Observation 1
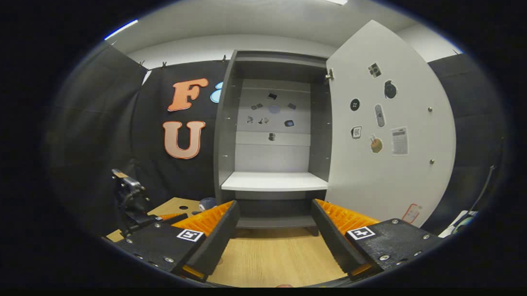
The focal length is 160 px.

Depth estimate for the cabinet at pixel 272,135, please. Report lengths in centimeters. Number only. 78.7
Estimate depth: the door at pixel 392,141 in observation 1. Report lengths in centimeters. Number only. 20.7
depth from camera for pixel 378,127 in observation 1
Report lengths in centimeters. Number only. 25.0
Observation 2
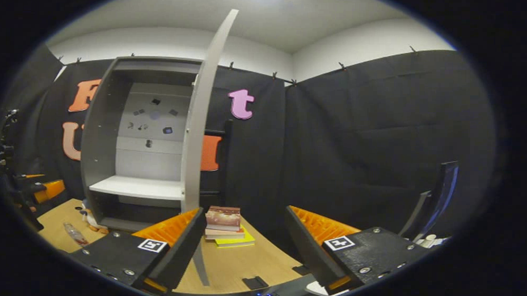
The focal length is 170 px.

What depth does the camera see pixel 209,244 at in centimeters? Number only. 52.6
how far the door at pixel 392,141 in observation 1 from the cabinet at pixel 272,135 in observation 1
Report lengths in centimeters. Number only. 61.3
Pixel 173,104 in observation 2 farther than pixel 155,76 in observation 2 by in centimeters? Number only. 20.5
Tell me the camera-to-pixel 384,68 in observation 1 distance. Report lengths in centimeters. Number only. 19.9
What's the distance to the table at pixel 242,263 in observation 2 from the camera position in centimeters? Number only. 44.1
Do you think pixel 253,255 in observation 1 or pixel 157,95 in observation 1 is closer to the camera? pixel 253,255 in observation 1
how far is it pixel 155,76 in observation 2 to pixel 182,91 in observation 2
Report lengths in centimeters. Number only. 23.0
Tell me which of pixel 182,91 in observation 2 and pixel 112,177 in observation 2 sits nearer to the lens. pixel 112,177 in observation 2
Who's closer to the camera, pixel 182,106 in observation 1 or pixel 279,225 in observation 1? pixel 279,225 in observation 1
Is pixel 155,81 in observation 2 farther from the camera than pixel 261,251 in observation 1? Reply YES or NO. YES
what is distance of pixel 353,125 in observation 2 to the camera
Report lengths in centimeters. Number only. 87.5
